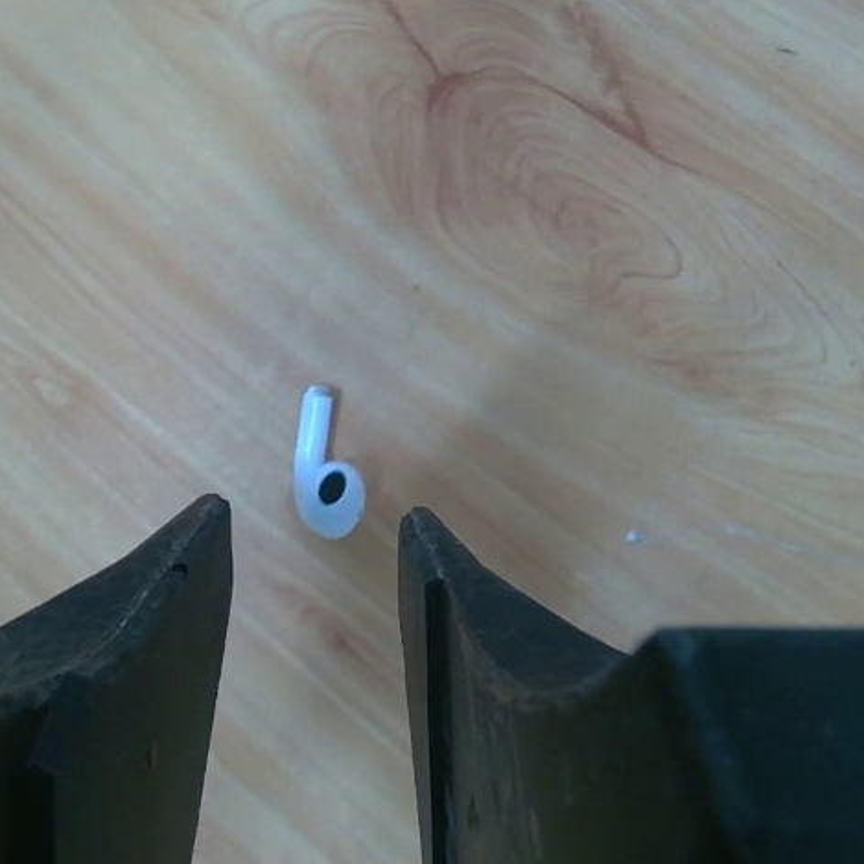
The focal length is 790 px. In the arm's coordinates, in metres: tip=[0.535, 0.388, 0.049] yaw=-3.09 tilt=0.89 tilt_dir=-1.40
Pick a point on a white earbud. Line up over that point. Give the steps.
White earbud: at (326, 479)
Where the gripper would land: (333, 500)
Error right in the image ≈ -0.002 m
Error up in the image ≈ 0.005 m
Image right, in the arm's axes = (cos(yaw), sin(yaw)) = (cos(-3.09), sin(-3.09)) = (-0.999, -0.052)
Image up, in the arm's axes = (-sin(yaw), cos(yaw)) = (0.052, -0.999)
Move = error right · image right + error up · image up = -0.002 · (-0.999, -0.052) + 0.005 · (0.052, -0.999) = (0.002, -0.005) m
Target = tip + move = (0.535, 0.388) + (0.002, -0.005) = (0.537, 0.383) m
Distance to move = √(0.002² + (-0.005)²) = 0.005 m
Lined up to begin with (within 0.02 m)? 0.005 < 0.02, so yes
